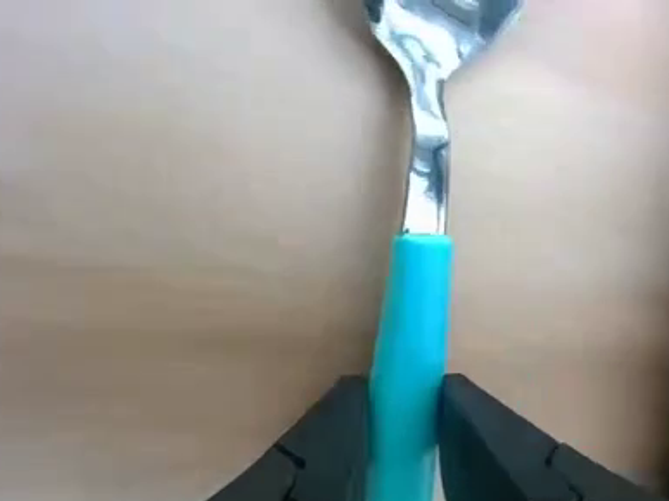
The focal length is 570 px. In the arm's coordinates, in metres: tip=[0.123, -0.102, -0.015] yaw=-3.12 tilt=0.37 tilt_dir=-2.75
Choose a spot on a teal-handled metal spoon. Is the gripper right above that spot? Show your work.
Teal-handled metal spoon: at (405, 348)
Spot straight below the gripper: (412, 407)
Error right in the picture ≈ -0.005 m
Error up in the picture ≈ 0.014 m
Picture right, in the arm's axes = (cos(yaw), sin(yaw)) = (cos(-3.12), sin(-3.12)) = (-1.000, -0.022)
Picture up, in the arm's axes = (-sin(yaw), cos(yaw)) = (0.022, -1.000)
Move = error right · picture right + error up · picture up = -0.005 · (-1.000, -0.022) + 0.014 · (0.022, -1.000) = (0.005, -0.014) m
Target = tip + move = (0.123, -0.102) + (0.005, -0.014) = (0.128, -0.116) m
Distance to move = √(0.005² + (-0.014)²) = 0.015 m
Lined up (within 0.02 m)? 0.015 < 0.02, so yes
